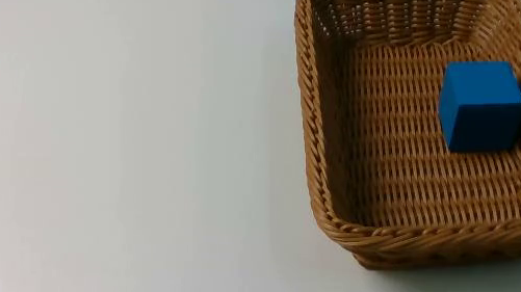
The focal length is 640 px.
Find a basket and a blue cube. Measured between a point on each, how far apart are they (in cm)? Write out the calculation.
Basket: at (452, 239), depth ~ 39.7 cm
Blue cube: at (483, 105), depth ~ 47.9 cm
Difference across the image ~ 10.0 cm
Depth difference = 47.9 - 39.7 = 8.2 cm
Distance = sqrt(difference across the image**2 + depth difference**2) = sqrt(10.0**2 + 8.2**2) = 12.9 cm
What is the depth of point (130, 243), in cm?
47.6
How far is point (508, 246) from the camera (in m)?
0.423
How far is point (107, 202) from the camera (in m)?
0.502
